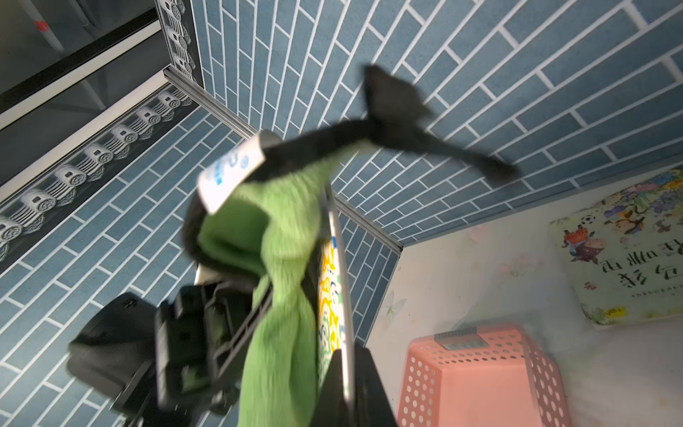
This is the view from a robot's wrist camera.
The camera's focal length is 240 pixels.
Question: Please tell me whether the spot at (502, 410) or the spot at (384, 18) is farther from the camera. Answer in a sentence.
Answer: The spot at (384, 18) is more distant.

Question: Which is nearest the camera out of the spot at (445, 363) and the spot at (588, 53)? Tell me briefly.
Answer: The spot at (588, 53), it seems.

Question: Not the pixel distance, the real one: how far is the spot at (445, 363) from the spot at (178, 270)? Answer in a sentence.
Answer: It's about 65.3cm.

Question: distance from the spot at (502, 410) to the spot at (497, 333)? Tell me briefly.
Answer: Close to 10.9cm.

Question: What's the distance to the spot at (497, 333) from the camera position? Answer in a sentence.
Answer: It's about 32.6cm away.

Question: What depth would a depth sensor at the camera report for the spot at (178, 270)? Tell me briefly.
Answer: About 62.1cm from the camera.

